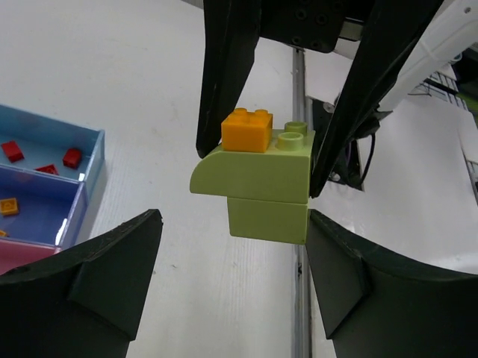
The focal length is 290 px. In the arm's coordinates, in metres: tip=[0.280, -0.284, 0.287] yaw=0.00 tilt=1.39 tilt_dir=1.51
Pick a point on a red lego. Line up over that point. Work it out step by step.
Red lego: pixel (12, 151)
Going straight down, the gripper lands at: (229, 214)
Gap right in the picture ~ -0.208 m
Gap up in the picture ~ 0.149 m
Picture right, in the arm's axes = (cos(yaw), sin(yaw)) = (cos(0.00), sin(0.00)) = (1.000, 0.000)
Picture up, in the arm's axes = (-sin(yaw), cos(yaw)) = (0.000, 1.000)
Move = gap right * picture right + gap up * picture up = -0.208 * (1.000, 0.000) + 0.149 * (0.000, 1.000) = (-0.208, 0.149) m
Target = tip + move = (0.280, -0.284) + (-0.208, 0.149) = (0.072, -0.135) m
Distance to move = sqrt((-0.208)**2 + 0.149**2) = 0.256 m
Lined up before moving (within 0.02 m)? 0.256 >= 0.02, so no
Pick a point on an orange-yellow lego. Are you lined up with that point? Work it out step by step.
Orange-yellow lego: pixel (246, 130)
Going straight down, the gripper lands at: (229, 214)
Gap right in the picture ~ -0.012 m, ignoring height (the point only appears right of the landing spot because of the viewpoint)
Gap up in the picture ~ 0.009 m
Picture right, in the arm's axes = (cos(yaw), sin(yaw)) = (cos(0.00), sin(0.00)) = (1.000, 0.000)
Picture up, in the arm's axes = (-sin(yaw), cos(yaw)) = (0.000, 1.000)
Move = gap right * picture right + gap up * picture up = -0.012 * (1.000, 0.000) + 0.009 * (0.000, 1.000) = (-0.012, 0.009) m
Target = tip + move = (0.280, -0.284) + (-0.012, 0.009) = (0.268, -0.275) m
Distance to move = sqrt((-0.012)**2 + 0.009**2) = 0.015 m
Lined up (within 0.02 m)? 0.015 < 0.02, so yes
